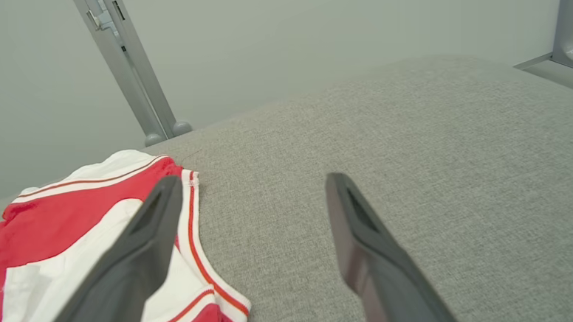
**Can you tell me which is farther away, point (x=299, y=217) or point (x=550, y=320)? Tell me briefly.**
Point (x=299, y=217) sits farther back.

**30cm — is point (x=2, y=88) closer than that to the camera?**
nope

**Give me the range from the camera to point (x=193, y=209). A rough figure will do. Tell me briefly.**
I'd estimate 28cm.

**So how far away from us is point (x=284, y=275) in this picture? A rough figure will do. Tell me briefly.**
Around 22cm.

